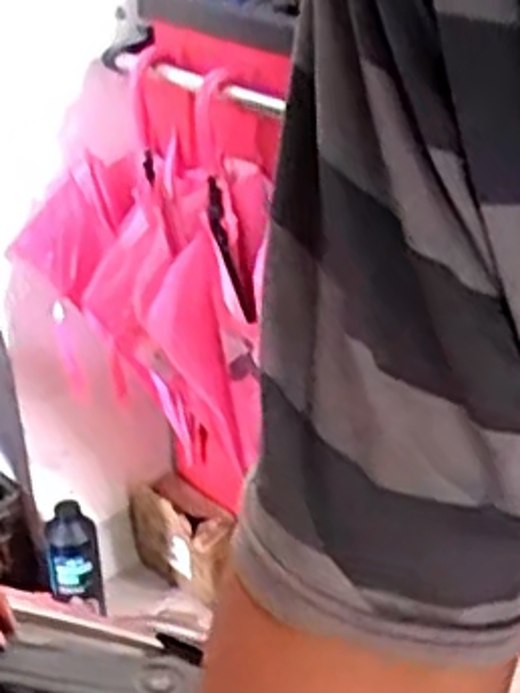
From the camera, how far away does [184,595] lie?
2.183m

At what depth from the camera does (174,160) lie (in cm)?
179.3

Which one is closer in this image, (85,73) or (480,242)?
(480,242)

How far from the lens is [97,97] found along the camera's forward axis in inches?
72.70

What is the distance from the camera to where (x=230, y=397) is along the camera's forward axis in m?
1.670

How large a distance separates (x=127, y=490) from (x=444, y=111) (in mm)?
1932

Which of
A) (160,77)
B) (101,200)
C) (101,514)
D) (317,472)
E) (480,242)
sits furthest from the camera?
(101,514)

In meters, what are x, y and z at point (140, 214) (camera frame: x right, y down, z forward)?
(-0.170, -0.183, 1.664)

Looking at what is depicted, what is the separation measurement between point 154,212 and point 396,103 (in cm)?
139.1

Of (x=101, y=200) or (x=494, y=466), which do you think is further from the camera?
(x=101, y=200)

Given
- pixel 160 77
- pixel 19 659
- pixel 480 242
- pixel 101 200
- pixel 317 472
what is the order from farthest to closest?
pixel 101 200 → pixel 160 77 → pixel 19 659 → pixel 317 472 → pixel 480 242

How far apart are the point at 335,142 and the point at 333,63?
1.8cm

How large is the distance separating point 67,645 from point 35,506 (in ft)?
4.650

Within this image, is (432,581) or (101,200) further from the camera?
(101,200)

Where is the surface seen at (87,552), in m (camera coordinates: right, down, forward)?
(-0.301, 0.360, 1.990)

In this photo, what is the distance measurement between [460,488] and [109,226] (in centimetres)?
165.4

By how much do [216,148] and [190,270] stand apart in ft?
0.608

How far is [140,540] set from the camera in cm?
219.4

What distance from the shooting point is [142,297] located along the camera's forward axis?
1553 millimetres

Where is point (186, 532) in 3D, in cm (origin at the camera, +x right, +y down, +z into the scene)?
(-13.4, 33.8, 208.1)

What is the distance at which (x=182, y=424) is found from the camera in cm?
201.8

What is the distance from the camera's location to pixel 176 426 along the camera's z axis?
2.041m

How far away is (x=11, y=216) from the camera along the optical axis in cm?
198.4
